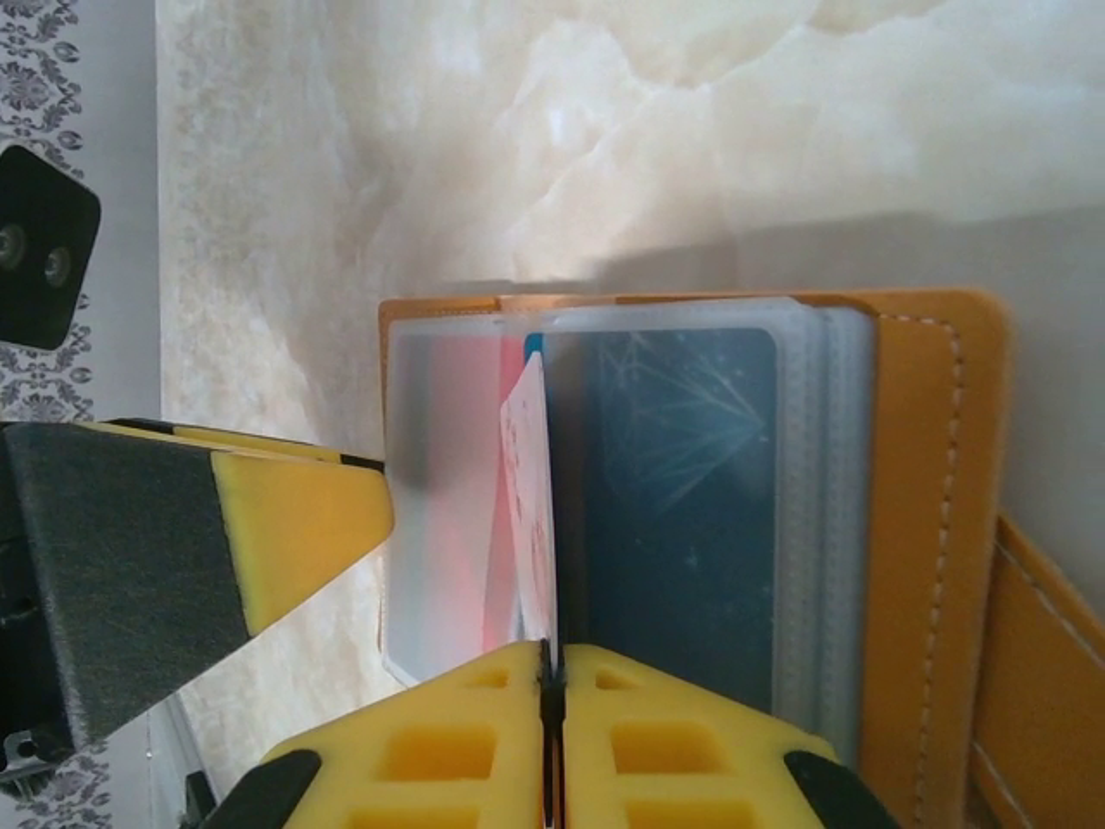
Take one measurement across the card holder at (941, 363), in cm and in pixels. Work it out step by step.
Real span ≈ 5.6 cm
Edge pixels: (898, 291), (966, 779)
Apparent span = √((966 − 898)² + (779 − 291)²) = 493 px
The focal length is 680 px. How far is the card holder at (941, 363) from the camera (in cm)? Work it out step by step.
Depth = focal length × real span ÷ apparent span = 680 × 5.6 ÷ 493 = 7.7 cm
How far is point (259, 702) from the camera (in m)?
0.334
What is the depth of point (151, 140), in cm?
52.6
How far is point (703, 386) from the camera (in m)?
0.091
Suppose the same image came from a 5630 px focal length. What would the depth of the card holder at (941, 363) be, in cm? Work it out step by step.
Depth = focal length × real span ÷ apparent span = 5630 × 5.6 ÷ 493 = 64.0 cm
